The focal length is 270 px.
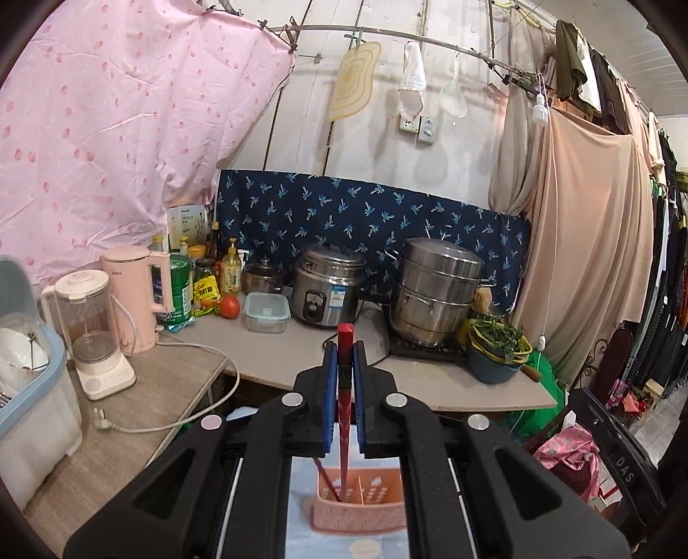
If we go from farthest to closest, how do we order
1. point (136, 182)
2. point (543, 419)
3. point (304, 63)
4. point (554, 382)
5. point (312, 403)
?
point (304, 63)
point (554, 382)
point (543, 419)
point (136, 182)
point (312, 403)

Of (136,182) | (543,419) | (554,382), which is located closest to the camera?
(136,182)

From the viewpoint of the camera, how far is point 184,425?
1.242 feet

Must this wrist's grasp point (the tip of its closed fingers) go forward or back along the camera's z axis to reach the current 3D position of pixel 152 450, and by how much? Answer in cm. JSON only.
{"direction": "forward", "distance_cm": 15.5}

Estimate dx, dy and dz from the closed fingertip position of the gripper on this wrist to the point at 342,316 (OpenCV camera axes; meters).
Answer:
(-0.008, 0.096, 0.778)

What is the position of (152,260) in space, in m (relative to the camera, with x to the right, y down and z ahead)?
(-0.451, -0.043, 0.500)

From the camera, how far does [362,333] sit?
3.070 ft

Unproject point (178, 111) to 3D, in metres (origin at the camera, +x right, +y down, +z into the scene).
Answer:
(-0.574, -0.578, 0.641)

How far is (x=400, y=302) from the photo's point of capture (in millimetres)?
839

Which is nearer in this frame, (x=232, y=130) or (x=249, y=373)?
(x=249, y=373)

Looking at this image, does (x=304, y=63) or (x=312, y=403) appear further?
(x=304, y=63)

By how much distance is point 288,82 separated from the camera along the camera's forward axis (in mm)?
1000

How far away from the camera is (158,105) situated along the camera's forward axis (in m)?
0.523

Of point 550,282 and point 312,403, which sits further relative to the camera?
point 550,282

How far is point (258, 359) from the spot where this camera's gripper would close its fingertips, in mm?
622

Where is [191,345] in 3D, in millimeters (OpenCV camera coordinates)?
(-406, 175, 599)

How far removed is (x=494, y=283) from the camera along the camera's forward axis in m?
1.034

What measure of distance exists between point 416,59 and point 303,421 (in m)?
1.181

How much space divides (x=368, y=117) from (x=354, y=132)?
0.103 meters

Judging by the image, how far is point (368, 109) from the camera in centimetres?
104.1

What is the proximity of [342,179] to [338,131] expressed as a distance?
0.893 feet

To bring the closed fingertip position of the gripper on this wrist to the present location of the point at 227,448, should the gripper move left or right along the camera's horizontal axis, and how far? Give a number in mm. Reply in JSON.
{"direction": "left", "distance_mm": 32}

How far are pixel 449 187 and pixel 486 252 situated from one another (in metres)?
0.348

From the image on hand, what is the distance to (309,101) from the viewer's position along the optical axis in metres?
1.034

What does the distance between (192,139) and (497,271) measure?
52.97 inches

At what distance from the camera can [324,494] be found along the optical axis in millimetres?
286

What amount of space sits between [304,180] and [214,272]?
515 millimetres
